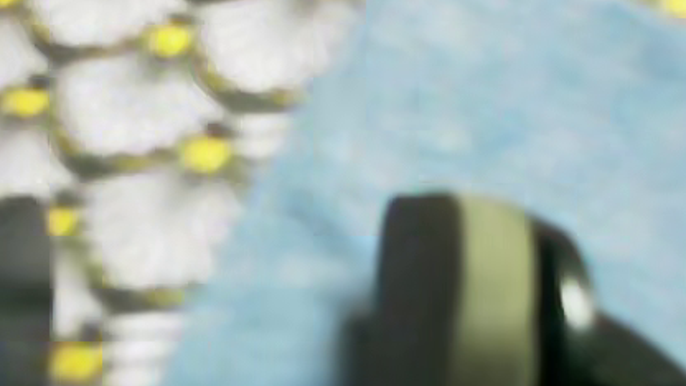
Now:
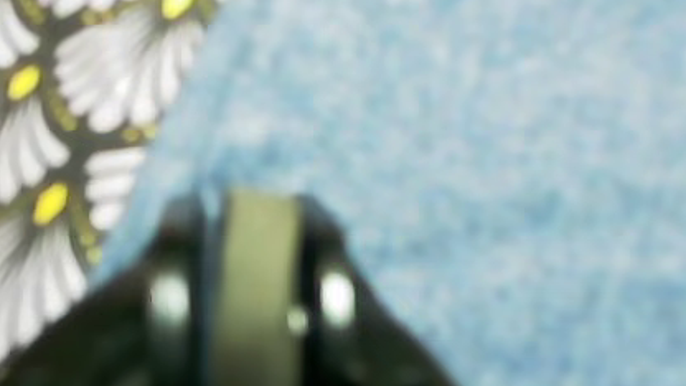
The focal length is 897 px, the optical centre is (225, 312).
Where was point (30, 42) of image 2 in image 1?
[82, 176]
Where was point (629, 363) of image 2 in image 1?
out of view
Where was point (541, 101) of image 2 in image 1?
hidden
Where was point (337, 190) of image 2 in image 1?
hidden
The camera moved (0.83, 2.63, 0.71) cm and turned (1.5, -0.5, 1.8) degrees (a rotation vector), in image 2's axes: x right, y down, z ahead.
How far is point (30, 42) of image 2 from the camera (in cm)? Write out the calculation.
In image 1: (82, 176)
Lens distortion: small
Without the rotation = (82, 176) rotated by (-1.5, 0.5, -1.8) degrees = (87, 205)
Shift in y = 205 − 42 = 163 px
Pixels from centre = 205 − 312 = -107 px
Depth = (focal length × move down − pixels from centre × move ahead) ÷ shift = (897 × 2.63 − (-107) × 0.71) ÷ 163 = (2359.11 − (-75.97)) ÷ 163 = 2435.08 ÷ 163 = 14.9 cm
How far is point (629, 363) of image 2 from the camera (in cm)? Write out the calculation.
In image 1: out of view, so can't triangulate
Estimated depth ≈ 10.9 cm
